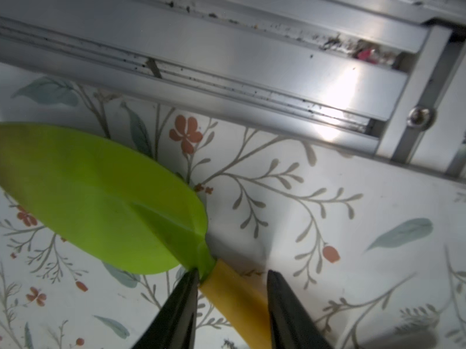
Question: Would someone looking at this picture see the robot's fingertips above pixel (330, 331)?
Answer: yes

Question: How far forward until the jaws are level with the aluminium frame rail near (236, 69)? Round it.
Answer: 4 cm

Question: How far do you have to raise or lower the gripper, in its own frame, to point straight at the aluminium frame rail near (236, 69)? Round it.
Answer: up 9 cm

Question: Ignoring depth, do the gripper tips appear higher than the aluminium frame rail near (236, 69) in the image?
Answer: no

